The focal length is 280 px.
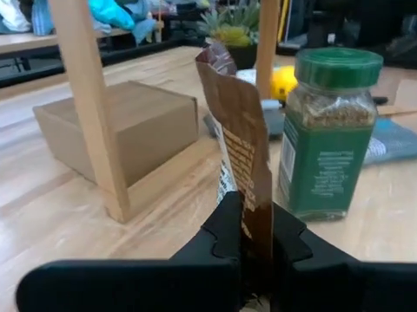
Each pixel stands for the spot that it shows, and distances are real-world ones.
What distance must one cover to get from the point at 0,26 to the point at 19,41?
30.9cm

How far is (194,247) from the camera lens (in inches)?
2.51

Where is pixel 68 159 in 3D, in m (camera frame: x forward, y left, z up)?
(0.256, 0.127, -0.003)

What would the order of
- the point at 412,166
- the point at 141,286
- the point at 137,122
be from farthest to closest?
1. the point at 412,166
2. the point at 137,122
3. the point at 141,286

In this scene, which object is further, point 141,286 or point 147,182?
point 147,182

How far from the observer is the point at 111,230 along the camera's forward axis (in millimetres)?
194

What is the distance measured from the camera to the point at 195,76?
534 mm

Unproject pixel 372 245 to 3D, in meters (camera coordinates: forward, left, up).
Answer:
(0.176, -0.105, -0.057)

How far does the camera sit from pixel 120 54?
0.654 metres

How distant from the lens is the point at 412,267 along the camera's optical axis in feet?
0.112

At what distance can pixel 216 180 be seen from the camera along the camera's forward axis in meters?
0.243

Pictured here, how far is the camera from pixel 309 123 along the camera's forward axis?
0.514 ft

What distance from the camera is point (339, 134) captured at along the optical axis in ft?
0.517

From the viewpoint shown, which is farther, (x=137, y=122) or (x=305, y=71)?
(x=137, y=122)

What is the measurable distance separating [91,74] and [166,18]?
8.016ft

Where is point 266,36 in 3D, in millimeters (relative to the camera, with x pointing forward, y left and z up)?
(324, -68, 138)

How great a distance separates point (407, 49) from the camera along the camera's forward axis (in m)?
0.535

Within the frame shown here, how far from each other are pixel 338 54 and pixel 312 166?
0.065 m

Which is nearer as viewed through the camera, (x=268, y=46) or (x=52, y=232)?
(x=52, y=232)

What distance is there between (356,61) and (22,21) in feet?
5.042

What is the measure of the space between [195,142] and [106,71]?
0.391 meters

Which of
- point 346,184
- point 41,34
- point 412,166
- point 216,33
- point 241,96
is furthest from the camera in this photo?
point 41,34

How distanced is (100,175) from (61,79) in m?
0.435
